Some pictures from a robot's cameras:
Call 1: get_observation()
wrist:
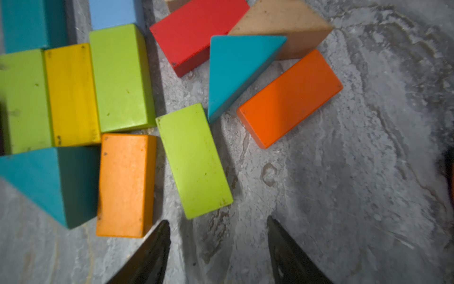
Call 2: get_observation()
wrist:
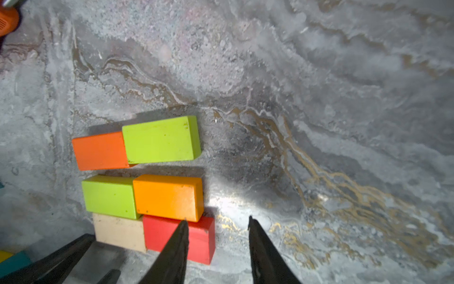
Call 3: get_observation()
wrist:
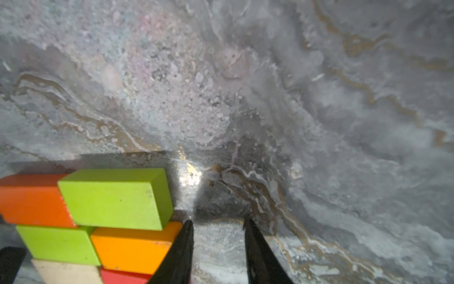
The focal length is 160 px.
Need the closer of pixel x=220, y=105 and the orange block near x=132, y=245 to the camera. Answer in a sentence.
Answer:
Of the orange block near x=132, y=245 and pixel x=220, y=105, the one nearer the lens is pixel x=220, y=105.
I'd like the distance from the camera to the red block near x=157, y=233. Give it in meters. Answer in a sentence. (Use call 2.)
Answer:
By my estimate, the red block near x=157, y=233 is 0.133 m from the camera.
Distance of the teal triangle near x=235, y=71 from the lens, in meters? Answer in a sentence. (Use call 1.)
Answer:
From the lens, the teal triangle near x=235, y=71 is about 0.087 m away.
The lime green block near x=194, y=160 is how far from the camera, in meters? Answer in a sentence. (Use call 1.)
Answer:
The camera sees the lime green block near x=194, y=160 at a depth of 0.094 m.
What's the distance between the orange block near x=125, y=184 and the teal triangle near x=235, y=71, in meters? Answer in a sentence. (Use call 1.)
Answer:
In the real scene, the orange block near x=125, y=184 and the teal triangle near x=235, y=71 are separated by 0.089 m, point to point.
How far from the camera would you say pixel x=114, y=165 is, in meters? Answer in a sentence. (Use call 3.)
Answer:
The z-distance from the camera to pixel x=114, y=165 is 0.097 m.
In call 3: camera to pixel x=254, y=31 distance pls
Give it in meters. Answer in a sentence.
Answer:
Pixel x=254, y=31 sits 0.065 m from the camera.
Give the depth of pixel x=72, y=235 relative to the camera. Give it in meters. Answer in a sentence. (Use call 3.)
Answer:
The distance between the lens and pixel x=72, y=235 is 0.103 m.
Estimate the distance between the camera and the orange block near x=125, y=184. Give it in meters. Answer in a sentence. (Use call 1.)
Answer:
From the lens, the orange block near x=125, y=184 is about 0.096 m away.
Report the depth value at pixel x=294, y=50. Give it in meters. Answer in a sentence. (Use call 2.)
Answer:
From where the picture was taken, pixel x=294, y=50 is about 0.100 m away.
